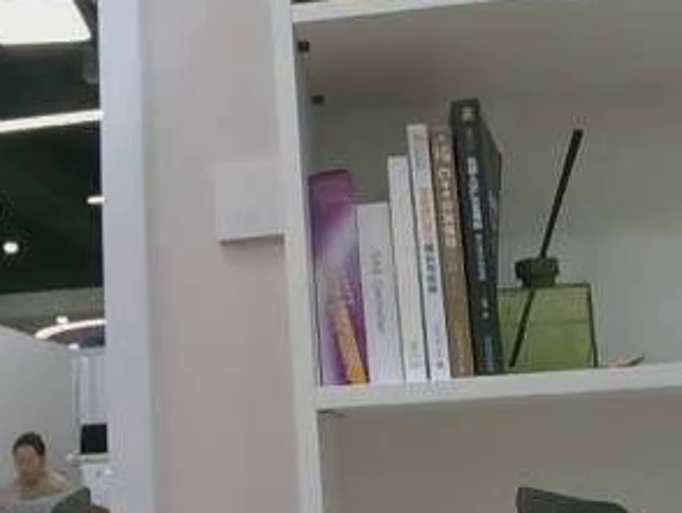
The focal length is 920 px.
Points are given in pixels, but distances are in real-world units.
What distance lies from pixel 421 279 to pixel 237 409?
296 millimetres

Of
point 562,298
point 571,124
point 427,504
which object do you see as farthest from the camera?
point 571,124

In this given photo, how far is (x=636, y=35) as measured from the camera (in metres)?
0.91

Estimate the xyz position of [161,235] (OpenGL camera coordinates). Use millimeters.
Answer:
(-210, 24, -1041)

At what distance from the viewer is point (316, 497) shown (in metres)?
0.73

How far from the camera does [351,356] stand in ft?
2.67

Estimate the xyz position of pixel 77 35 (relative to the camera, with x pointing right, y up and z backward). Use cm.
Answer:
(-153.5, 127.6, -520.7)

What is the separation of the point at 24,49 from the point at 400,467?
17.945 feet

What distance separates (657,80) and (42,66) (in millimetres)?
5563

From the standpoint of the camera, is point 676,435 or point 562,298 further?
point 676,435

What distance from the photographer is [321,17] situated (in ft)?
2.68

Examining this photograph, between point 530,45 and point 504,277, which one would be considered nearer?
point 530,45

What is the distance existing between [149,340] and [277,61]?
366 mm

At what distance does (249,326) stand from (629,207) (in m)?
0.43

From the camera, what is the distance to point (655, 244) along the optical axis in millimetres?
995

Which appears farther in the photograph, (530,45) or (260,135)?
(260,135)

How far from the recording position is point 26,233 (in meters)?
6.34

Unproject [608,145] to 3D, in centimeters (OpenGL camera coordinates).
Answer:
(28.5, 11.9, -101.9)

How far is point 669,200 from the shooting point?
1.00 m

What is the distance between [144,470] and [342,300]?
0.33 m

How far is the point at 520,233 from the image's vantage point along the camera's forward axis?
39.65 inches

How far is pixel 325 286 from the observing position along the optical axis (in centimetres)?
83.0

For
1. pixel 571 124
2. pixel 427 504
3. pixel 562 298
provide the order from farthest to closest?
pixel 571 124 → pixel 427 504 → pixel 562 298
